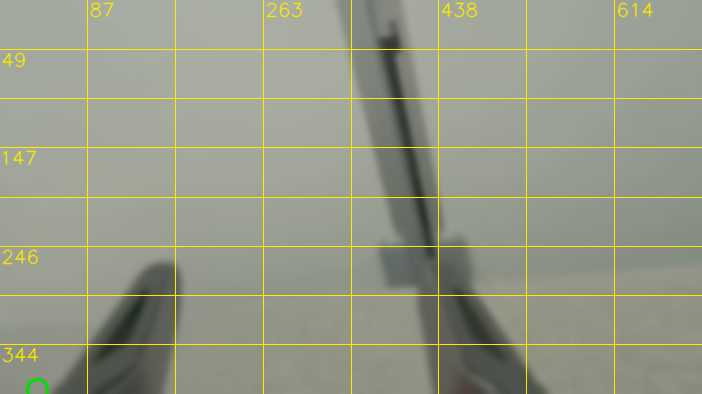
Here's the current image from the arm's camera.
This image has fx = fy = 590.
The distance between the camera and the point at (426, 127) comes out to 70.3 centimetres.
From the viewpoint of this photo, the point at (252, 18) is 68.6 centimetres away.
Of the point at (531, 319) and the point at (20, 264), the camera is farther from the point at (20, 264).
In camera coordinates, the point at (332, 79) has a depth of 70.2 centimetres.
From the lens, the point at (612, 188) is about 69.6 centimetres away.
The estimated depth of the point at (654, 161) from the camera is 67.3 centimetres.
